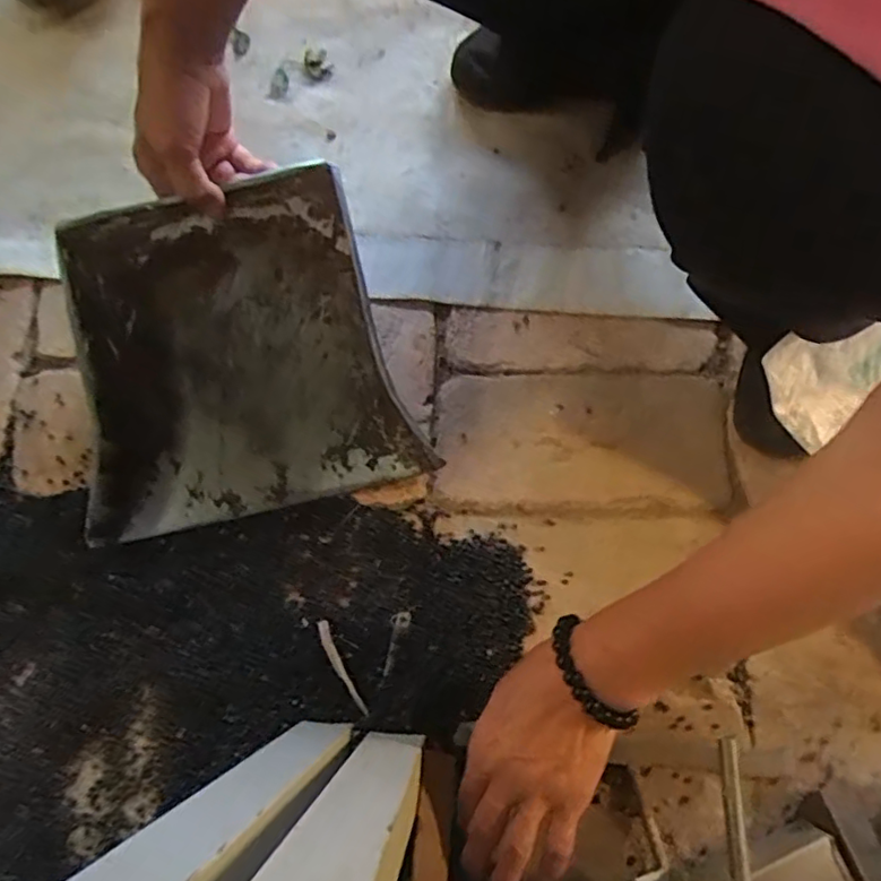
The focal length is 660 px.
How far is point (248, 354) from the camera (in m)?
0.47
